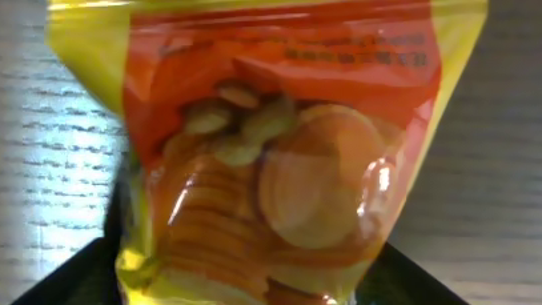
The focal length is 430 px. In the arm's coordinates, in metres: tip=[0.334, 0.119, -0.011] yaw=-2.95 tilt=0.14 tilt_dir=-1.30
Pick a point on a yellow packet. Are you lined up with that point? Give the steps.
Yellow packet: pixel (269, 53)
Where the gripper would land: (231, 265)
Error right in the image ≈ 0.006 m
Error up in the image ≈ 0.051 m
Image right, in the arm's axes = (cos(yaw), sin(yaw)) = (cos(-2.95), sin(-2.95)) = (-0.982, -0.190)
Image up, in the arm's axes = (-sin(yaw), cos(yaw)) = (0.190, -0.982)
Move = error right × image right + error up × image up = 0.006 × (-0.982, -0.190) + 0.051 × (0.190, -0.982) = (0.004, -0.051) m
Goal = tip + move = (0.334, 0.119) + (0.004, -0.051) = (0.338, 0.068) m
Length of the move = √(0.004² + (-0.051)²) = 0.051 m
Lined up (within 0.02 m)? 0.051 ≥ 0.02, so no
